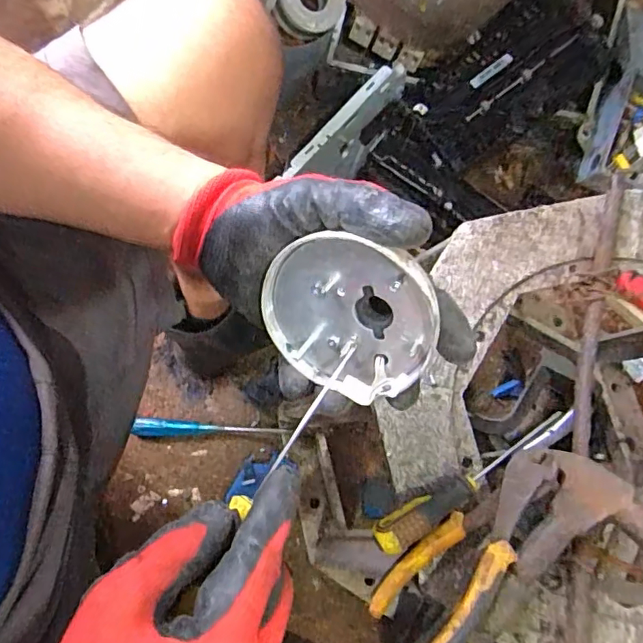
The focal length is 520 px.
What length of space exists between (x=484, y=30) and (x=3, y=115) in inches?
29.98

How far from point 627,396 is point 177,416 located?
652mm

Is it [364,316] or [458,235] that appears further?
[458,235]

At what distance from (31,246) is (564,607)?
46.4 cm

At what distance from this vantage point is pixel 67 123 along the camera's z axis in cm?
28.1

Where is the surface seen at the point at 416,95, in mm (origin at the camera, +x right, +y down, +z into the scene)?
(137, -343, 834)

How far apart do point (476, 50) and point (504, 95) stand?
82 mm

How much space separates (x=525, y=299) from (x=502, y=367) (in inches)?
4.57

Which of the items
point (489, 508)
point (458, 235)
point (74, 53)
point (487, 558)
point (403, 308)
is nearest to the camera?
point (403, 308)

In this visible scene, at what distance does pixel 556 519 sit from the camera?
1.317 feet

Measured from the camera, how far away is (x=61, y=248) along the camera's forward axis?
13.50 inches

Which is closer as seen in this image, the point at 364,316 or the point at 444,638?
the point at 364,316

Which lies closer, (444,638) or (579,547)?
(444,638)

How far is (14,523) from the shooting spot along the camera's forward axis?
0.27 m

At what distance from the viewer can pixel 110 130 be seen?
11.30 inches

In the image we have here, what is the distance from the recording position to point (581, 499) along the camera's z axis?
405 mm

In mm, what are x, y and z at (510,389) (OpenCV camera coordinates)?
(270, 102, 812)

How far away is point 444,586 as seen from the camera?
0.40m

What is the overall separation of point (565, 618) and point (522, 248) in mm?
290

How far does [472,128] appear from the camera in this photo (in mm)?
811

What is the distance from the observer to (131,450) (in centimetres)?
75.0

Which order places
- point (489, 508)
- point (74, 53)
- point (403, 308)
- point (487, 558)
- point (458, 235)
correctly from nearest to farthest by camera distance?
point (403, 308) < point (74, 53) < point (487, 558) < point (489, 508) < point (458, 235)

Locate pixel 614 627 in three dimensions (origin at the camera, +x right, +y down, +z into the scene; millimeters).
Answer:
(210, 225, 408)
